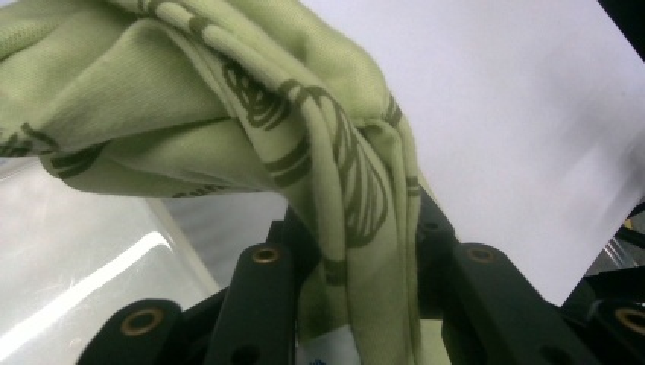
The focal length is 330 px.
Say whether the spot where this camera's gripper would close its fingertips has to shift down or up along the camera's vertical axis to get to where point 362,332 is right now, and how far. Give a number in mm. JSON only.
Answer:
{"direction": "down", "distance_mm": 25}

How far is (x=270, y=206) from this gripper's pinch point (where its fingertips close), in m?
0.159

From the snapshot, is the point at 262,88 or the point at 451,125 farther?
the point at 451,125

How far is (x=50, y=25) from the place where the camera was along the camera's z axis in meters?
0.078

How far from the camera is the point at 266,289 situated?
63 mm

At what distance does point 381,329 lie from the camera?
0.072m

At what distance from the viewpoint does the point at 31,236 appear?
0.209 metres

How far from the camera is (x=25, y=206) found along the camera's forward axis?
0.691ft

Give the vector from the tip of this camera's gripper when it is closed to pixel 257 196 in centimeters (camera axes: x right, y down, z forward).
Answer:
(-6.1, 0.4, 14.8)

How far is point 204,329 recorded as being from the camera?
66 mm

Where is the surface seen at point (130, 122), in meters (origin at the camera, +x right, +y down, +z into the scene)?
(-0.043, -0.013, 0.073)

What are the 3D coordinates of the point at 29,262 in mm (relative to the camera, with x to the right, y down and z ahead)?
(-184, 50, 206)

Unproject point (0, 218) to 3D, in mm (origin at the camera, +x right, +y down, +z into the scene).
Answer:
(-202, 22, 206)

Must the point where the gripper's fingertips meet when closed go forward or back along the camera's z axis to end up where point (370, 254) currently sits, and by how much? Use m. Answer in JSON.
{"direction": "back", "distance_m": 0.044}

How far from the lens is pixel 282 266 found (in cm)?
7.0

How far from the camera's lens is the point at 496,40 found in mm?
387

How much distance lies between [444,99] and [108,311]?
1.123 ft

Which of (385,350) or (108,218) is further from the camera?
(108,218)

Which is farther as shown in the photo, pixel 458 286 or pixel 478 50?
pixel 478 50

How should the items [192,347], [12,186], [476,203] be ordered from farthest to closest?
1. [476,203]
2. [12,186]
3. [192,347]

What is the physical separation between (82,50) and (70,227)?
18.8 cm

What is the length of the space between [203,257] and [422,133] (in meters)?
0.229

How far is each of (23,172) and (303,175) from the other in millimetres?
238

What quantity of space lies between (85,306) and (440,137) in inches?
12.64

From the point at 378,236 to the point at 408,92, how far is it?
0.290m

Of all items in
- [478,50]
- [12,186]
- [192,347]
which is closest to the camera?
[192,347]

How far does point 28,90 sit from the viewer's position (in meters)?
0.074
